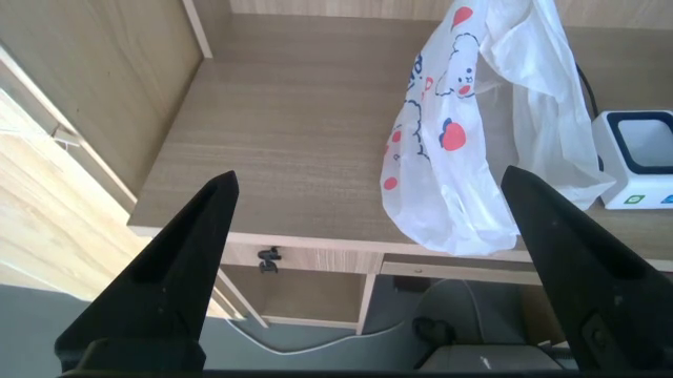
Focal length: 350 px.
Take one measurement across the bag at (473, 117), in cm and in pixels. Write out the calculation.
Real span ≈ 23.6 cm
Edge pixels: (443, 21), (514, 243)
Apparent span = √((514 − 443)² + (243 − 21)²) = 233 px
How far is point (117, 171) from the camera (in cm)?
43.3
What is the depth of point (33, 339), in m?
1.019
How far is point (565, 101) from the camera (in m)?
0.422
